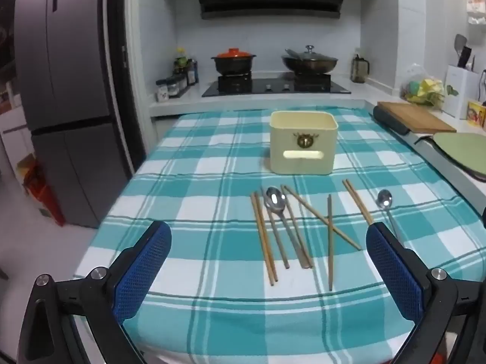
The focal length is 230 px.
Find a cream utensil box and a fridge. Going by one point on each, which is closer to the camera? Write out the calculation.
Cream utensil box: at (303, 138), depth ≈ 52.4 cm
Fridge: at (72, 115), depth ≈ 90.1 cm
Depths: 52.4 < 90.1
Answer: cream utensil box
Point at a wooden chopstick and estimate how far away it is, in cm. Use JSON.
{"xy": [287, 187], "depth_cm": 52.3}
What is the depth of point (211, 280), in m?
0.31
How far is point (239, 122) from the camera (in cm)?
89.4
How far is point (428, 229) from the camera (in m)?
0.37
